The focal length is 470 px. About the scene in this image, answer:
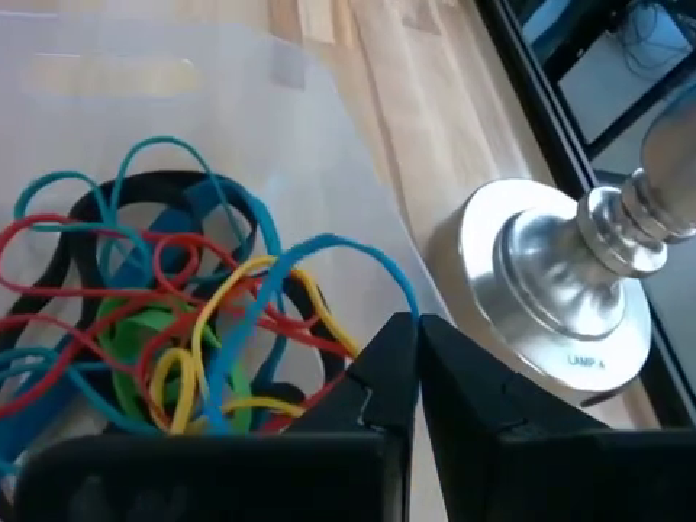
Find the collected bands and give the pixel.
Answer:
(160, 326)

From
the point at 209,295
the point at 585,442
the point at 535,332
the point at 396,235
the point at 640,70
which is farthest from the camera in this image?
the point at 640,70

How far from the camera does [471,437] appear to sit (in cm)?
6.9

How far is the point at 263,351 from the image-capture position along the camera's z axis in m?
0.18

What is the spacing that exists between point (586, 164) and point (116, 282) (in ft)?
1.06

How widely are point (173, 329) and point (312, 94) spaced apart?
0.627 ft

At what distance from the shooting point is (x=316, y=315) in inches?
7.38

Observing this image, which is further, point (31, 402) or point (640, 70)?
point (640, 70)

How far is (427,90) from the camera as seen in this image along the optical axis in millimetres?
342

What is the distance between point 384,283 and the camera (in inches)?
9.60

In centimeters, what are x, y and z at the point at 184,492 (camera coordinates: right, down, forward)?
(-1.2, 1.7, 3.6)

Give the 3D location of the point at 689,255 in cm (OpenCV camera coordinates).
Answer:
(149.6, -2.2, 195.1)

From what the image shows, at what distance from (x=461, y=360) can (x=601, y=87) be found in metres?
2.56

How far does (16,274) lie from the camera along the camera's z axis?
18.4 centimetres

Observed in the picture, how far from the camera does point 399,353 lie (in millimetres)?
82

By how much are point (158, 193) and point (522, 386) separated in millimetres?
170

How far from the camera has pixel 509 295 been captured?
0.23 m

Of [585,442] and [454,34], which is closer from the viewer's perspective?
[585,442]
